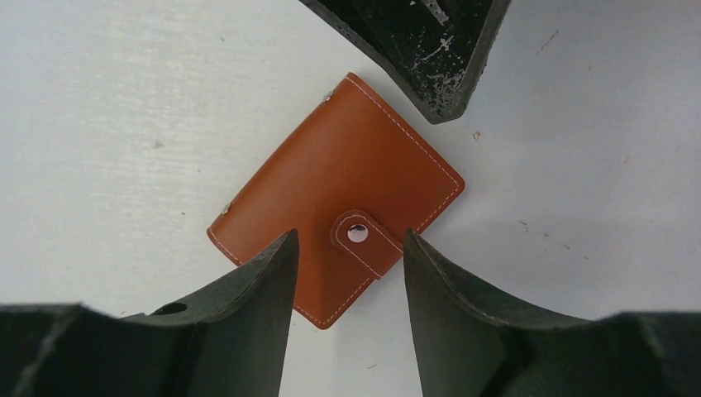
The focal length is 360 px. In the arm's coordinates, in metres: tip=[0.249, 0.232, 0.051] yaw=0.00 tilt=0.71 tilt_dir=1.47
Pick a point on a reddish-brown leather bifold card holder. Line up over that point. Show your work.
Reddish-brown leather bifold card holder: at (354, 182)
Where the gripper would land: (347, 228)
Offset right in the image ≈ 0.004 m
Offset up in the image ≈ 0.021 m
Image right, in the arm's axes = (cos(yaw), sin(yaw)) = (cos(0.00), sin(0.00)) = (1.000, 0.000)
Image up, in the arm's axes = (-sin(yaw), cos(yaw)) = (0.000, 1.000)
Move = offset right × image right + offset up × image up = 0.004 × (1.000, 0.000) + 0.021 × (0.000, 1.000) = (0.004, 0.021) m
Target = tip + move = (0.249, 0.232) + (0.004, 0.021) = (0.253, 0.253) m
Distance to move = √(0.004² + 0.021²) = 0.021 m
Lined up to begin with (within 0.02 m)? 0.021 ≥ 0.02, so no
